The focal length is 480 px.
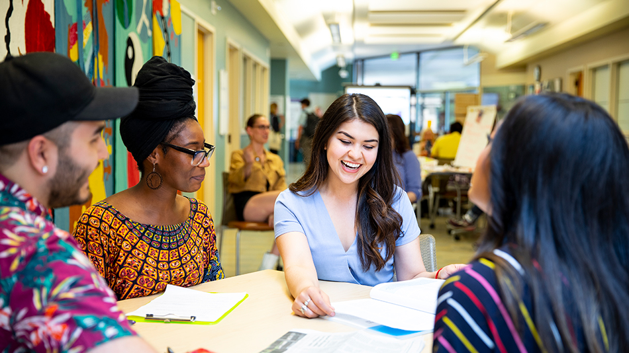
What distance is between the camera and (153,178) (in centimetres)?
171

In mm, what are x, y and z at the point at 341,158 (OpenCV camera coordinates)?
(109, -72, 1893)

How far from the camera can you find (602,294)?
0.72 metres

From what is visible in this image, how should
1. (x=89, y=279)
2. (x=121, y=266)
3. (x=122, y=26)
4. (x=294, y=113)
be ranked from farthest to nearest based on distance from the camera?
(x=294, y=113) > (x=122, y=26) > (x=121, y=266) > (x=89, y=279)

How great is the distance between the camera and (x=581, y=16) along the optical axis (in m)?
8.00

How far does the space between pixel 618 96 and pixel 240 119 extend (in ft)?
20.9

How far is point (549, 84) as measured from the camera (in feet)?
33.9

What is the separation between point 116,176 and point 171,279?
157 cm

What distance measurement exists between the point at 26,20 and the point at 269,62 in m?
8.44

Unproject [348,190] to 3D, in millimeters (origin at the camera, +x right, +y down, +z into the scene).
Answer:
(140, 56, 1961)

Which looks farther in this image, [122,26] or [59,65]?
[122,26]

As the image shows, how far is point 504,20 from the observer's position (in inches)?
379

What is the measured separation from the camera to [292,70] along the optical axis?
14992mm

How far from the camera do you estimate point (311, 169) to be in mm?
2014

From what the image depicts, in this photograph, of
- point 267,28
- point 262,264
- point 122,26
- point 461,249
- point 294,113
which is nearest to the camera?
point 122,26

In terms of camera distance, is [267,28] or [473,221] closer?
[473,221]

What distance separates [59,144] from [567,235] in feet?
2.70

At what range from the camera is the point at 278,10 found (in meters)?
8.07

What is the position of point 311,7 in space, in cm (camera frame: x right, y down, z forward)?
(-6, -321, 905)

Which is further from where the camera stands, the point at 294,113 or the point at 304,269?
the point at 294,113

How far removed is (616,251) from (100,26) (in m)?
2.86

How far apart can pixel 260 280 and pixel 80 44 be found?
169 cm

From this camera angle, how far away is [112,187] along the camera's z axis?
2977mm
